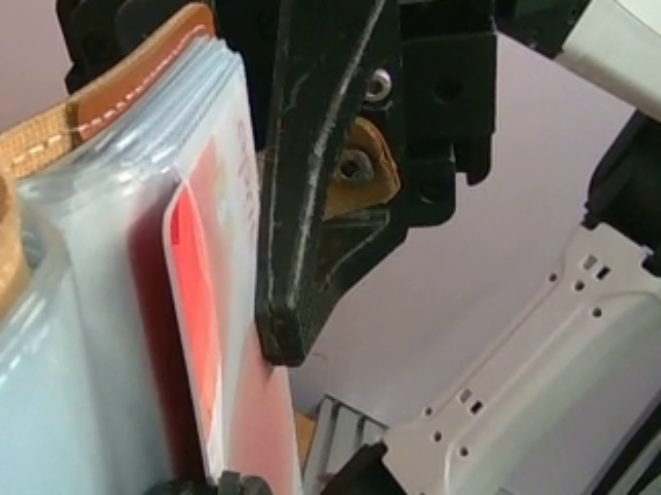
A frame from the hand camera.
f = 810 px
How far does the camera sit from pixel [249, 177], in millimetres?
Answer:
About 126 millimetres.
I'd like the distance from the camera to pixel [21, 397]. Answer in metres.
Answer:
Close to 0.062 metres.
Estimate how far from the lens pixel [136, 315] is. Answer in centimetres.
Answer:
Depth: 7.9 centimetres.
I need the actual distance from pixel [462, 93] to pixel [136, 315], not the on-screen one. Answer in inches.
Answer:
Best guess: 5.1 inches.
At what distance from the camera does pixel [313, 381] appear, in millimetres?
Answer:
853 millimetres, roughly.
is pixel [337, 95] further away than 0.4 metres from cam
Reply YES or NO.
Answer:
NO
